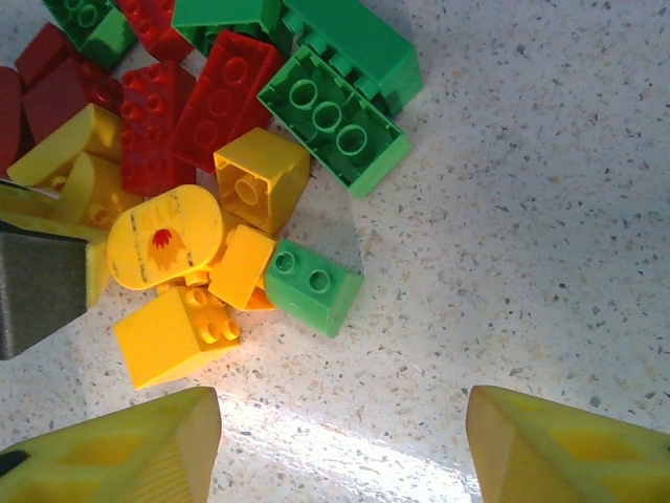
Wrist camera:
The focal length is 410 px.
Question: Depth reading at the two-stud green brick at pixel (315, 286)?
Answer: 159 mm

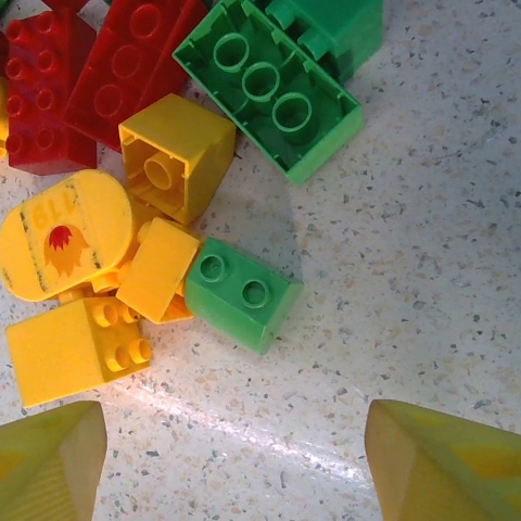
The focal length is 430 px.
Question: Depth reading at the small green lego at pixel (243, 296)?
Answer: 132 mm

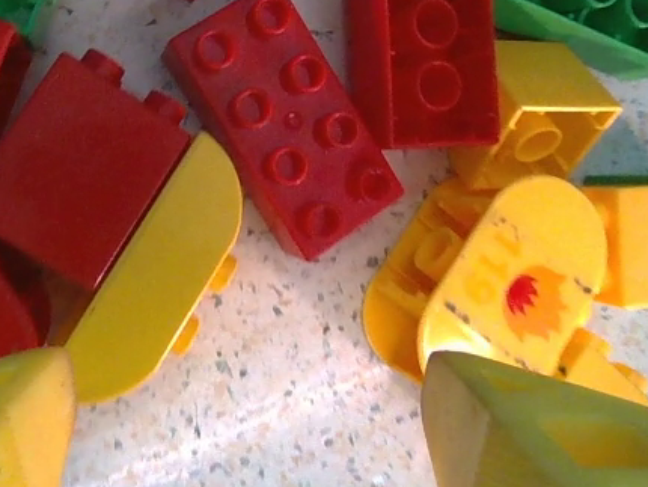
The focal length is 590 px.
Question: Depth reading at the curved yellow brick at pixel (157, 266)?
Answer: 122 mm

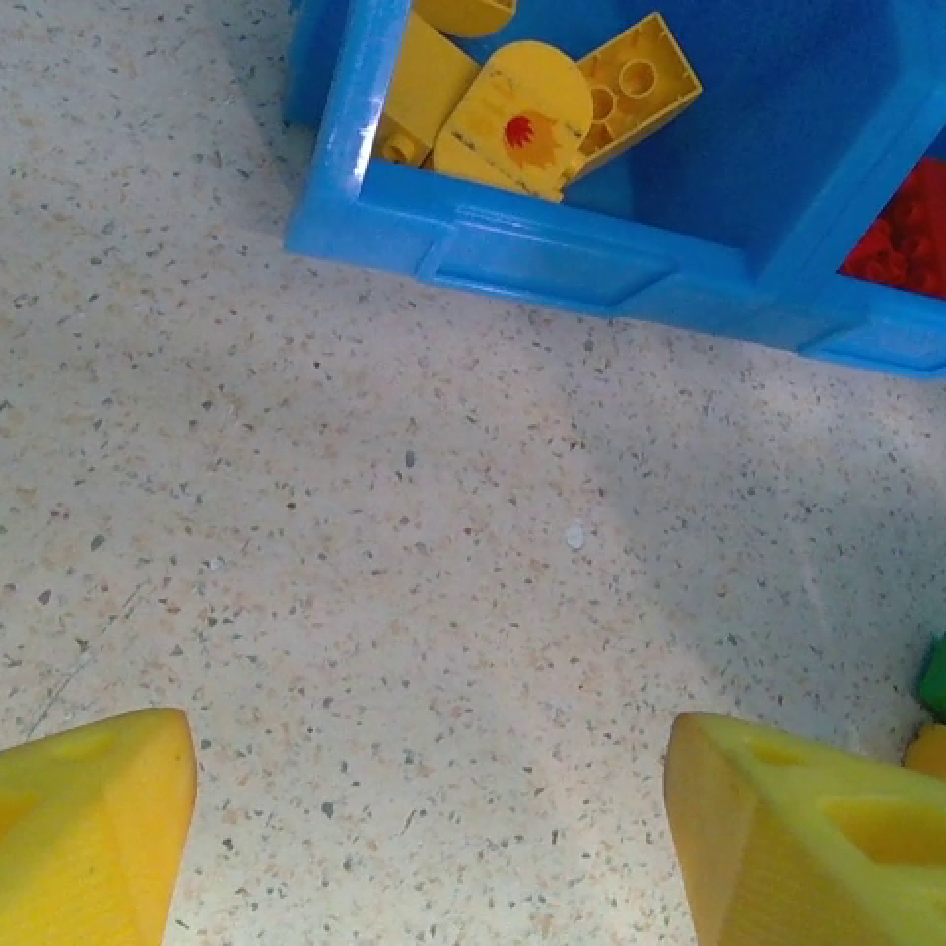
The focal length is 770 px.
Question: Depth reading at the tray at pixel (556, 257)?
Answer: 224 mm

